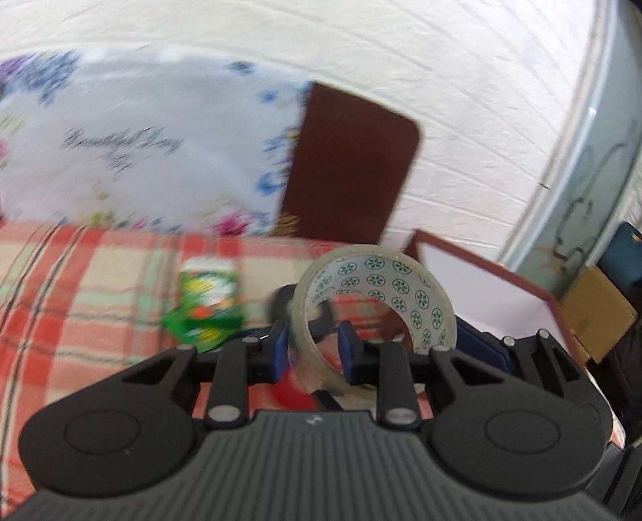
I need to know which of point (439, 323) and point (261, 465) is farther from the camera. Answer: Point (439, 323)
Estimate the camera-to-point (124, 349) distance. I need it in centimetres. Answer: 22.4 cm
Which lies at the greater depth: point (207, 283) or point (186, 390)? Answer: Point (207, 283)
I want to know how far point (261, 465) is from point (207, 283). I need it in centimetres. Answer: 24.5 cm
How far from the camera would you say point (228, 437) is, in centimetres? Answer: 5.3 cm
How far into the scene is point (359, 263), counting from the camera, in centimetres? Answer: 16.4 cm
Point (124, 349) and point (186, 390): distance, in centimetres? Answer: 20.3 cm
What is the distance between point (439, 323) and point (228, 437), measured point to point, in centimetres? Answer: 12.5 cm
